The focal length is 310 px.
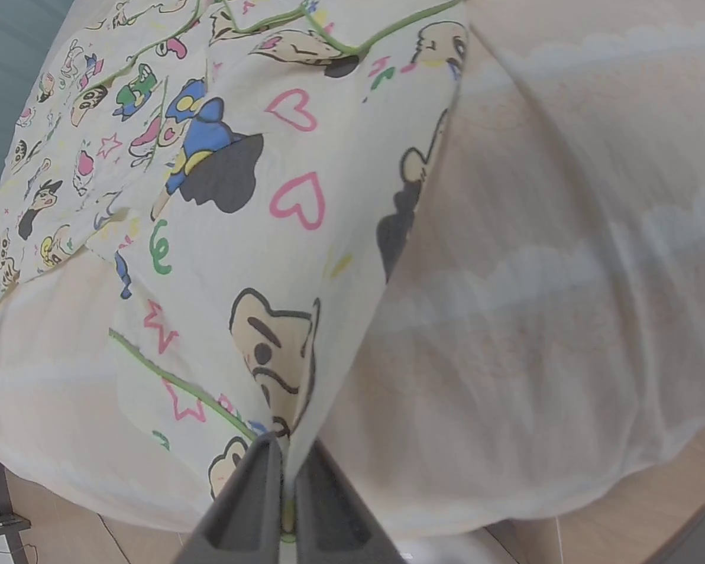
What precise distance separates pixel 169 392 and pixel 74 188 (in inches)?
7.49

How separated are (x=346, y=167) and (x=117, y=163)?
162 mm

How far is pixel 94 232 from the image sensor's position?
0.14 meters

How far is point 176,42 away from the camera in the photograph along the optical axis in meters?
0.16

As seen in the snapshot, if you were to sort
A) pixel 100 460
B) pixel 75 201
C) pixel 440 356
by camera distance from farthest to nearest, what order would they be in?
1. pixel 75 201
2. pixel 100 460
3. pixel 440 356

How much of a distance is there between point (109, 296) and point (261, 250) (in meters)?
0.10

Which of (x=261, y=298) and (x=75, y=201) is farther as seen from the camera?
(x=75, y=201)

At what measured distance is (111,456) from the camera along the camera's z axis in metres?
0.12

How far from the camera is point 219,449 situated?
0.332 feet

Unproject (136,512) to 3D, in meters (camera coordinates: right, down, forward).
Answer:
(-0.130, 0.155, 0.138)

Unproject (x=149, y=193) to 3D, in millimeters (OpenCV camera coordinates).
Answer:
(-100, -45, 128)

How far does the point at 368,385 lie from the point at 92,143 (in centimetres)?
26.3

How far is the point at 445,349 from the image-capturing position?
93 millimetres

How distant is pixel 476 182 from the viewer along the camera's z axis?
9.9 centimetres

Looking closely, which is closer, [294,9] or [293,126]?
[293,126]

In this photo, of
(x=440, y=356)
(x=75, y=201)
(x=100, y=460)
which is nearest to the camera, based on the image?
(x=440, y=356)

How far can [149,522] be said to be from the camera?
0.488 ft

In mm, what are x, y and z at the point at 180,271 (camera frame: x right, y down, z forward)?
(-70, -4, 112)

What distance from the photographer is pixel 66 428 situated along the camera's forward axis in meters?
0.13

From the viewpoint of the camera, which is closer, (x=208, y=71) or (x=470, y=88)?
(x=470, y=88)

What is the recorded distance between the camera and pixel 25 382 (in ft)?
0.49

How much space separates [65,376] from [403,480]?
0.20 meters

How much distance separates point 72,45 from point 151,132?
0.32m
